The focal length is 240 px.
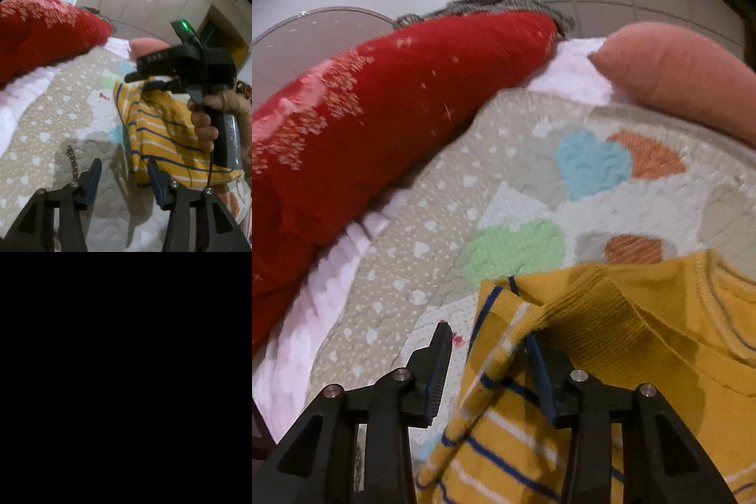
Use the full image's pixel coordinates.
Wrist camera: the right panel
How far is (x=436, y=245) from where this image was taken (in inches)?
8.49

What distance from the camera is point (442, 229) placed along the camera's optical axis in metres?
0.225

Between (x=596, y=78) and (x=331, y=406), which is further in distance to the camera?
(x=596, y=78)

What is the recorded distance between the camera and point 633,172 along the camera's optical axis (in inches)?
8.41

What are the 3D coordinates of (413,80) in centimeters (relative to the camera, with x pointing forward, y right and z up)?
(21.7, -10.4, 21.0)

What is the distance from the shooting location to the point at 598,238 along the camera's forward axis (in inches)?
7.47

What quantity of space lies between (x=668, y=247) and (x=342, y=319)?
314mm

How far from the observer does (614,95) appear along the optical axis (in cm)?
33.2

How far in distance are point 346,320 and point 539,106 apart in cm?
36.6

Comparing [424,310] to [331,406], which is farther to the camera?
[424,310]

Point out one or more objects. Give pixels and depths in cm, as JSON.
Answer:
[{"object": "heart-patterned quilt", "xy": [530, 202], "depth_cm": 22.3}, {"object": "red blanket", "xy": [336, 155], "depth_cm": 19.6}]

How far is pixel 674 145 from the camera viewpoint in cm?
21.5

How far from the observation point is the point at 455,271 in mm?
199

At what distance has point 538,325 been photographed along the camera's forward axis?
0.106 m

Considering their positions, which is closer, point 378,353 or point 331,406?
point 331,406

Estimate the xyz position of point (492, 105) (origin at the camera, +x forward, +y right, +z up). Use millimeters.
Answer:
(319, -14, 228)

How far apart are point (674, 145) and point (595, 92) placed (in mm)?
220

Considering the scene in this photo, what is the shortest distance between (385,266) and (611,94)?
1.503 ft
